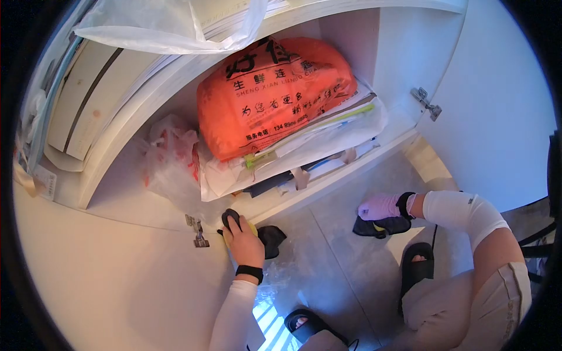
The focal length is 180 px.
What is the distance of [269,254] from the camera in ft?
1.72

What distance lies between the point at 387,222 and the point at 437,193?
0.756 ft

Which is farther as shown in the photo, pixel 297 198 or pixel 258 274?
pixel 297 198

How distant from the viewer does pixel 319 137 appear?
0.40 metres

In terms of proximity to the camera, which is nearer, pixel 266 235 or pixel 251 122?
pixel 251 122

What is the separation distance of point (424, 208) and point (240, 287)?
409 millimetres

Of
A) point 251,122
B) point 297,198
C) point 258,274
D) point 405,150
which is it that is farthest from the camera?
point 405,150

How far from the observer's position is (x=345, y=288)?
48.1cm

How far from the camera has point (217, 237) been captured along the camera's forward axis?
0.49m

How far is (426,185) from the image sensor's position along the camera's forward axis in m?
0.52

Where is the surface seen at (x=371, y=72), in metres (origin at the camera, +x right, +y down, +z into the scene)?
(0.197, -0.245, 0.337)

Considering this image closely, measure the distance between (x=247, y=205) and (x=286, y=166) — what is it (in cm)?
20.5

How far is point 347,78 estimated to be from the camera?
0.972ft

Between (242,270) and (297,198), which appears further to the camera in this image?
(297,198)

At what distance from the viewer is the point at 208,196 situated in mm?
381

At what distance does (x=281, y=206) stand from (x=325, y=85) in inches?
13.76

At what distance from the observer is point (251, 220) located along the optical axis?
52.1 centimetres

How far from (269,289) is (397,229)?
0.45 meters

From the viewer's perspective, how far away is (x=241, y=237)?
0.42 metres

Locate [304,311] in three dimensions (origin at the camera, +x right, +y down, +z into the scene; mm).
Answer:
(57, 442, 465)

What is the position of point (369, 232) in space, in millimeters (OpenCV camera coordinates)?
(258, 175, 506)

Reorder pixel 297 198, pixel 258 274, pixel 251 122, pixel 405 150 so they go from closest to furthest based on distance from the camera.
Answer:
pixel 251 122 → pixel 258 274 → pixel 297 198 → pixel 405 150

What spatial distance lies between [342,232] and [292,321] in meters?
0.35
